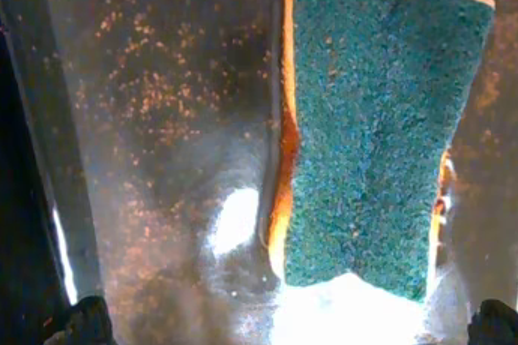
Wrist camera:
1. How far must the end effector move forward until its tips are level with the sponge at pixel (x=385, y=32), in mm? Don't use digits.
Forty-nine millimetres
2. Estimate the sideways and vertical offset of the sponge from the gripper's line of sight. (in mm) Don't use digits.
Twenty-four millimetres right, then forty-six millimetres up
